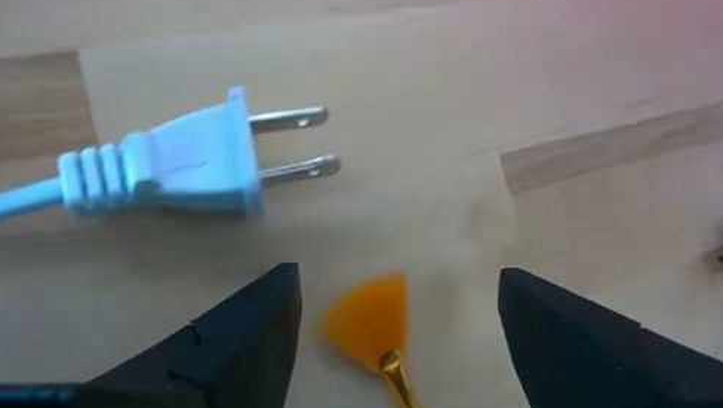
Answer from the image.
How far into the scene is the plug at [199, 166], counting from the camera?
8.3 cm.
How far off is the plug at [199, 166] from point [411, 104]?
5.4 cm.
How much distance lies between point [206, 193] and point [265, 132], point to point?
2.5 cm.
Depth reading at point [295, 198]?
10.5 cm.
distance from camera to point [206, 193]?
8.4 cm.
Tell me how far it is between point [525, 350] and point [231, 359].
5.7 cm.
